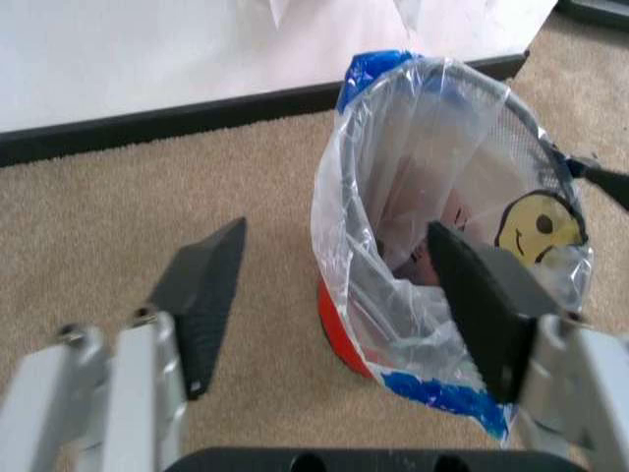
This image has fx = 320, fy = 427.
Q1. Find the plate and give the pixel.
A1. I don't see any plate in this image.

